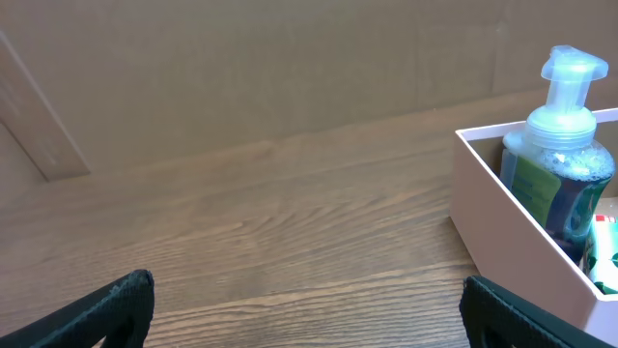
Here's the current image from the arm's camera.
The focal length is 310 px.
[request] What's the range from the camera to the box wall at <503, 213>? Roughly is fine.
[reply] 22 centimeters
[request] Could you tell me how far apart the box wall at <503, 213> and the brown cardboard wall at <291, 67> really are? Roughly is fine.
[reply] 43 centimeters
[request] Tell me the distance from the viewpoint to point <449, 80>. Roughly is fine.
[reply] 58 centimeters
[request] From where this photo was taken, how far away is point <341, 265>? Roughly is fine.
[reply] 31 centimeters
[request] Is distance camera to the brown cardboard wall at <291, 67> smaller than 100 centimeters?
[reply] Yes
